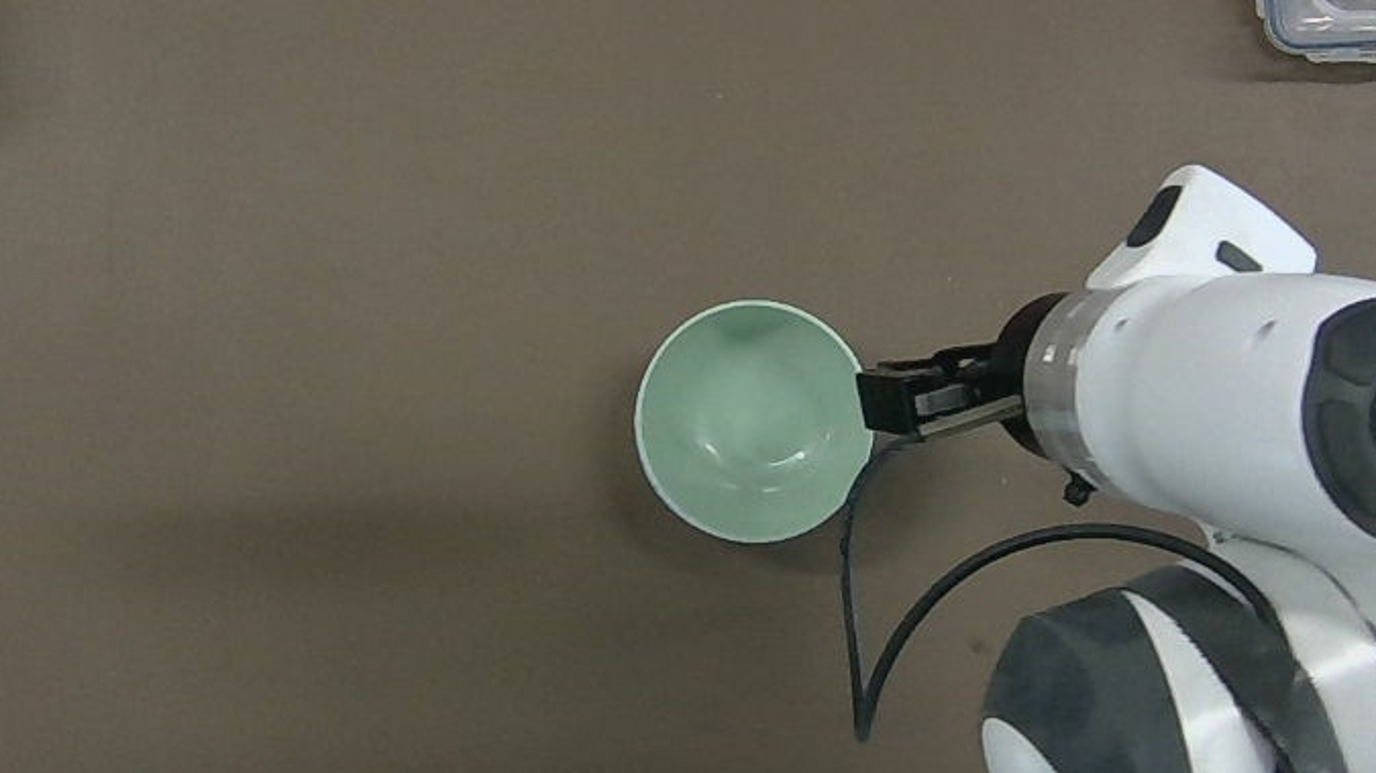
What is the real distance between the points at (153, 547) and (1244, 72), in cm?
73.1
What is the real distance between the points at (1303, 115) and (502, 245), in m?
0.51
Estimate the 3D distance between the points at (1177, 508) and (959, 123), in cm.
46.9
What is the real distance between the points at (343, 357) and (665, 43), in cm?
27.8
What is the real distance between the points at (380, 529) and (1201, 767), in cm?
55.3
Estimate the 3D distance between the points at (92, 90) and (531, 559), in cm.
40.2
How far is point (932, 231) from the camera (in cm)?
86.3
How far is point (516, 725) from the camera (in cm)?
83.3
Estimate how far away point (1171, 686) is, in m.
0.42
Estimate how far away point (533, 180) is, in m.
0.87
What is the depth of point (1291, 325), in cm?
40.4
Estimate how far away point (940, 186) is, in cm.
87.0
